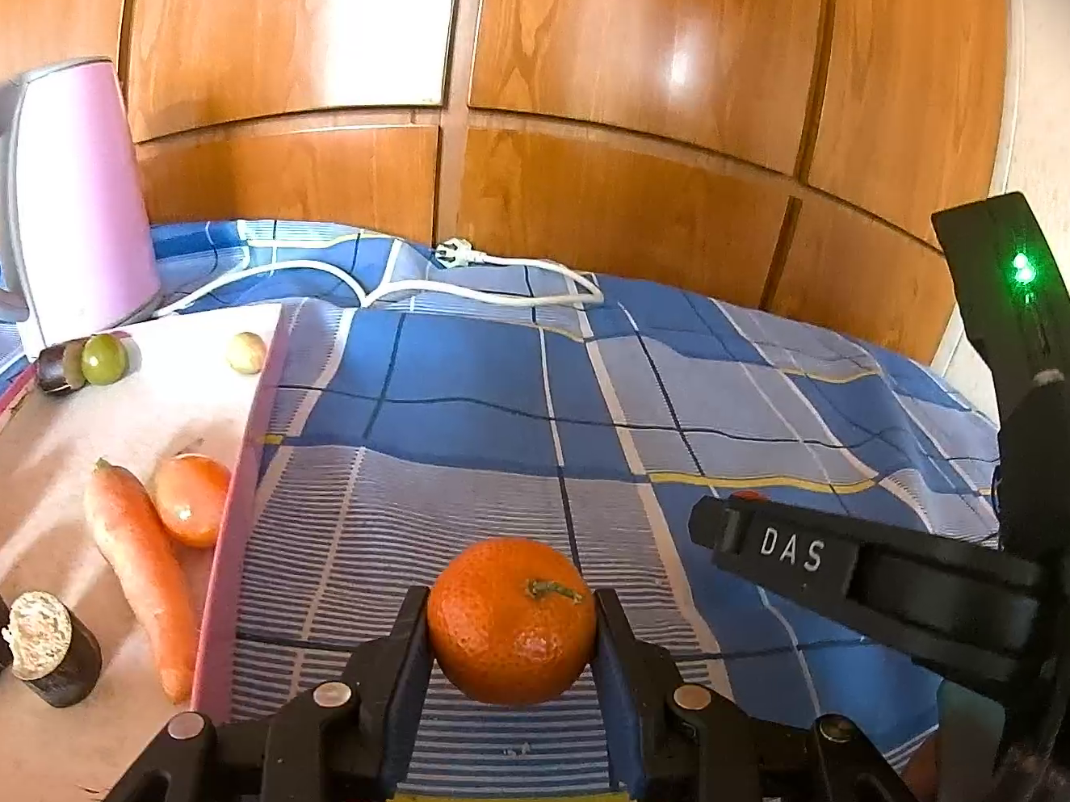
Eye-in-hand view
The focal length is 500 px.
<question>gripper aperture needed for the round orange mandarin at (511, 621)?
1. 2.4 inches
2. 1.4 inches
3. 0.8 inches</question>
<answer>2. 1.4 inches</answer>
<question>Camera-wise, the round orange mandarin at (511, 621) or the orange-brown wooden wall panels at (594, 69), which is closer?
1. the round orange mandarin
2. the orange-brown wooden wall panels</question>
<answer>1. the round orange mandarin</answer>
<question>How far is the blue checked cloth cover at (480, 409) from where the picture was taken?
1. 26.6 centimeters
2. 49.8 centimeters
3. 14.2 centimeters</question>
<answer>1. 26.6 centimeters</answer>
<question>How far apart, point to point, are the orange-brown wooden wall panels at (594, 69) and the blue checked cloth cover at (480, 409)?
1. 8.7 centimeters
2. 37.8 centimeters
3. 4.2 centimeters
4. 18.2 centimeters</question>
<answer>2. 37.8 centimeters</answer>
